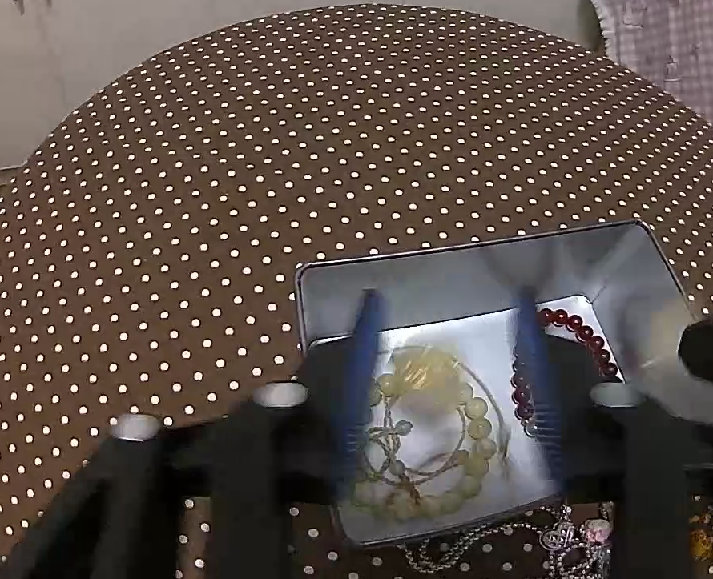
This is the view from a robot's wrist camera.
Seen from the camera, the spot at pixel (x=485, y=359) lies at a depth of 21.8 centimeters.
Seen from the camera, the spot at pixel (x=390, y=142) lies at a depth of 28.6 centimeters.
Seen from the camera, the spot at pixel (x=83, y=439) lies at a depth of 19.2 centimeters.
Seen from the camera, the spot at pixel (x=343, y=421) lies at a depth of 8.1 centimeters.
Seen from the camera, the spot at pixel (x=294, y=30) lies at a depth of 34.0 centimeters.
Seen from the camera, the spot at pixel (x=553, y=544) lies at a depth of 17.6 centimeters.
